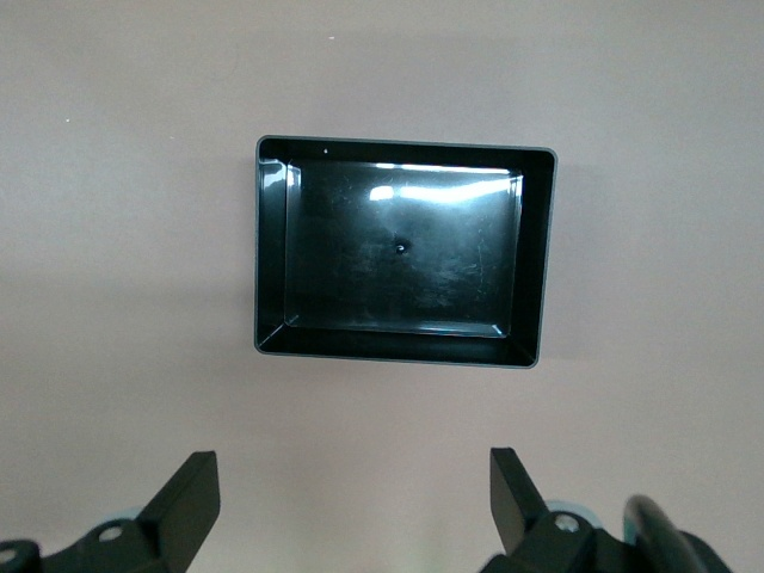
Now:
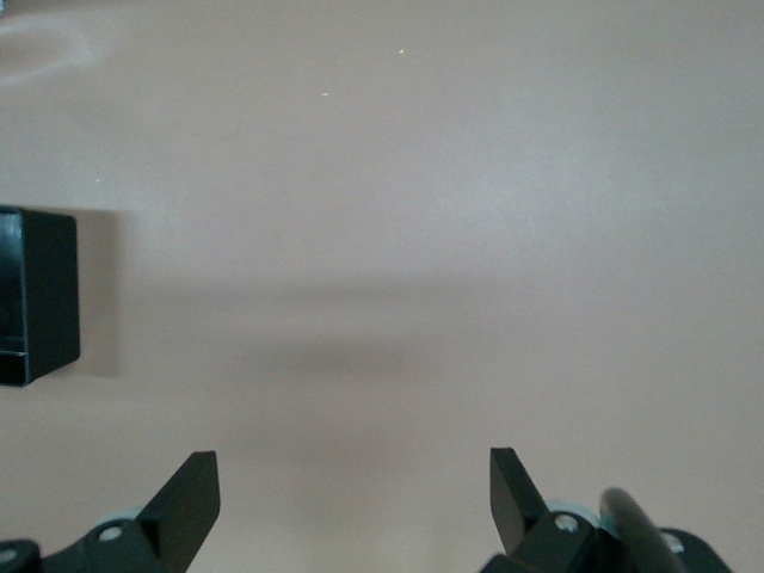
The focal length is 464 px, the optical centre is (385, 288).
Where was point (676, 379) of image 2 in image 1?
[676, 347]
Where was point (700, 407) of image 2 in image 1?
[697, 376]
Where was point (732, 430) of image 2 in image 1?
[726, 398]
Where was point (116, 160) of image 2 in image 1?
[90, 98]
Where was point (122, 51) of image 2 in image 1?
out of view
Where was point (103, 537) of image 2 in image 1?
on the gripper
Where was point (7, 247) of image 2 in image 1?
out of view
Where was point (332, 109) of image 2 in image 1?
[338, 54]
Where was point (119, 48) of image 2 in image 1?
out of view
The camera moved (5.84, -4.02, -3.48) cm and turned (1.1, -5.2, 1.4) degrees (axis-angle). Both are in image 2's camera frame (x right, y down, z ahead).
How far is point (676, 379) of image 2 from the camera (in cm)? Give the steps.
Same point in image 1: (676, 347)
Lens distortion: small
With the camera's turn undone = (676, 347) rotated by (-1.1, 5.2, -1.4) degrees = (741, 352)
Shift in x = 741 − 676 = 65 px
Pixels from centre = 741 − 385 = 356 px
Depth = (focal length × move right − pixels from centre × move ahead) / shift = (464 × 5.84 − 356 × (-3.48)) / 65 = (2709.76 − (-1238.88)) / 65 = 3948.64 / 65 = 60.7 cm
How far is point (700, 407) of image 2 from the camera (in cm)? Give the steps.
Same point in image 1: (697, 376)
Lens distortion: small
With the camera's turn undone = (697, 376) rotated by (-1.1, 5.2, -1.4) degrees = (766, 383)
Shift in x = 766 − 700 = 66 px
Pixels from centre = 766 − 385 = 381 px
Depth = (focal length × move right − pixels from centre × move ahead) / shift = (464 × 5.84 − 381 × (-3.48)) / 66 = (2709.76 − (-1325.88)) / 66 = 4035.64 / 66 = 61.1 cm
